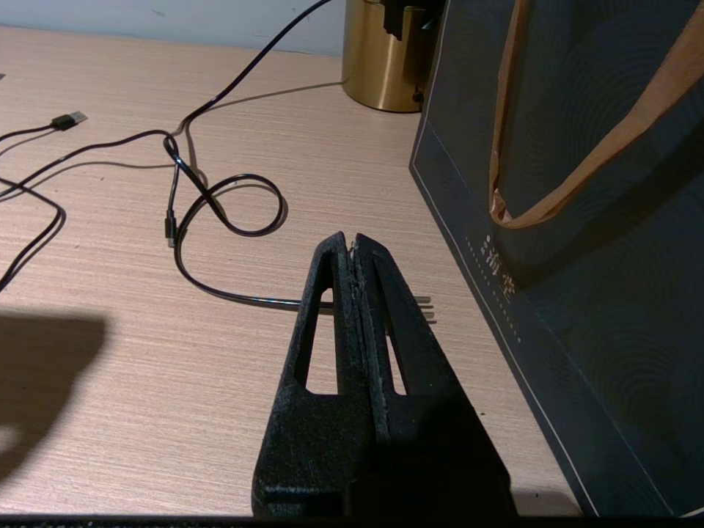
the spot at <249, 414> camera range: 283 mm.
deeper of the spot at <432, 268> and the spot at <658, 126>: The spot at <432, 268>.
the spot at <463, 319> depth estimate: 357 mm.
